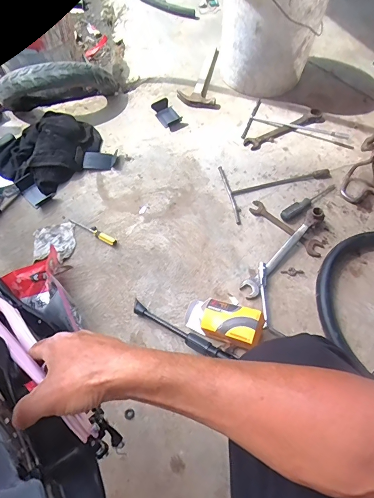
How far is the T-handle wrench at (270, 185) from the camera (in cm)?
89.9
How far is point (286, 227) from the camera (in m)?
0.82
